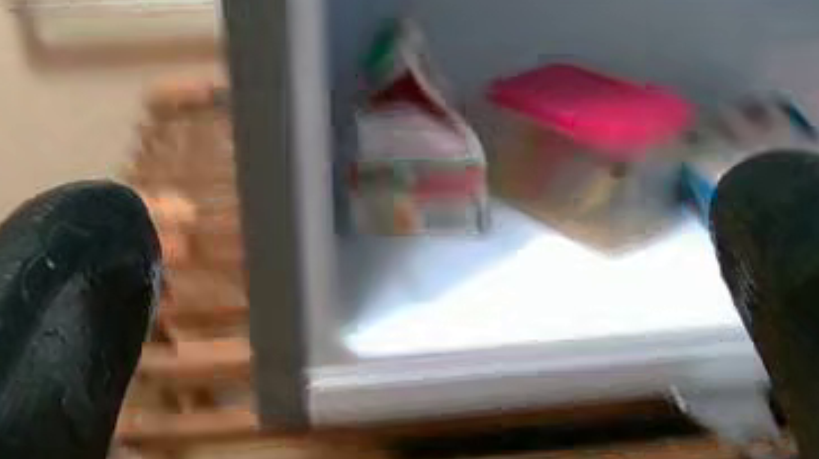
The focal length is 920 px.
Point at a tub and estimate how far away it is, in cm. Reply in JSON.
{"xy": [583, 140], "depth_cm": 45.6}
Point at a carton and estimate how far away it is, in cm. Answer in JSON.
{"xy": [412, 149], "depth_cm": 45.5}
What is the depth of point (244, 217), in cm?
37.2
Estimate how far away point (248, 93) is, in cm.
35.0
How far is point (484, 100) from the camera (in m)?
0.50
